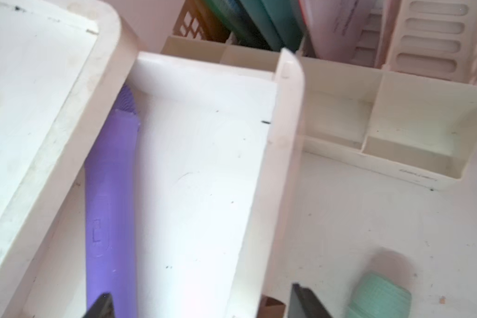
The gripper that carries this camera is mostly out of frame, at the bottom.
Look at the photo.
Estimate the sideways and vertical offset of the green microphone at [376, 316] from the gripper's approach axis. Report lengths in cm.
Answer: Right: 15.0 cm and down: 16.6 cm
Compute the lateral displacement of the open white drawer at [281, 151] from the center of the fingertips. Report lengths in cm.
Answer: Right: 4.0 cm
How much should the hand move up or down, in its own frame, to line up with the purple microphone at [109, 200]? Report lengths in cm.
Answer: Down: 4.8 cm
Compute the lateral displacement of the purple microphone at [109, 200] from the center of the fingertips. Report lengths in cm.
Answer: Left: 6.5 cm
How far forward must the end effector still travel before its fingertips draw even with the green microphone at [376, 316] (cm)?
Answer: 11.3 cm
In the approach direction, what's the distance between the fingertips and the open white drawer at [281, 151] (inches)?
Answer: 3.0 in
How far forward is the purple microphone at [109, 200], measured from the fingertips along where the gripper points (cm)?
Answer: 11.1 cm
